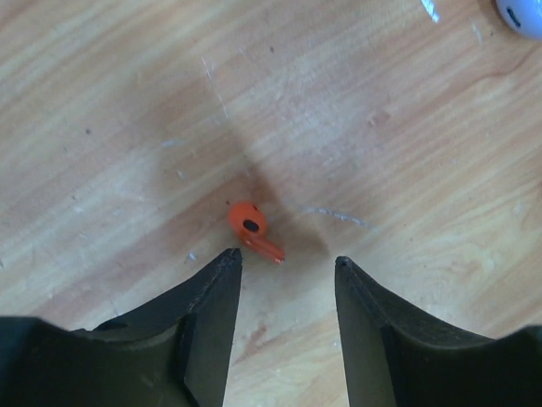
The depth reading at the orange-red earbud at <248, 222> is 15 cm.
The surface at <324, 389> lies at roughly 18 cm from the camera.
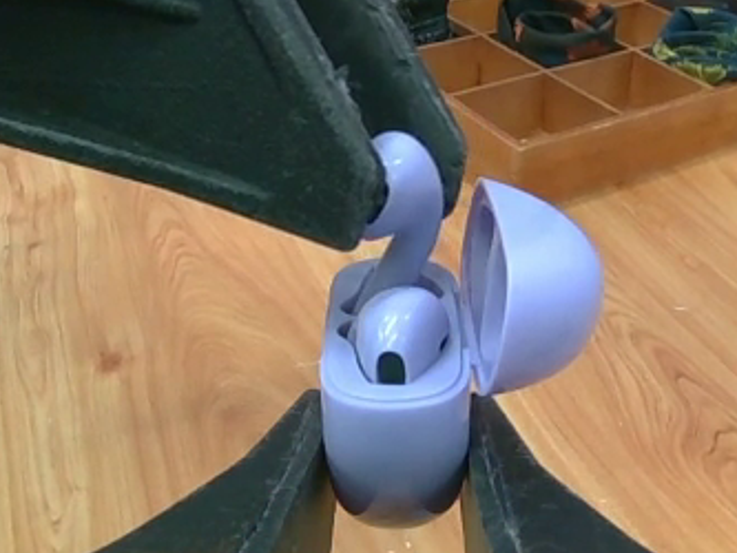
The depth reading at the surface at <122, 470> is 38 cm.
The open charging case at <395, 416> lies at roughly 11 cm from the camera.
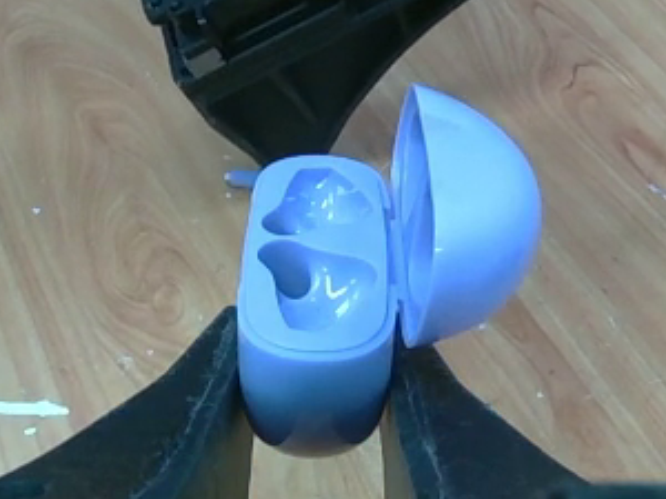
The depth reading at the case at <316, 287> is 11 cm.
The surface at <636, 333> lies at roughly 29 cm from the camera.
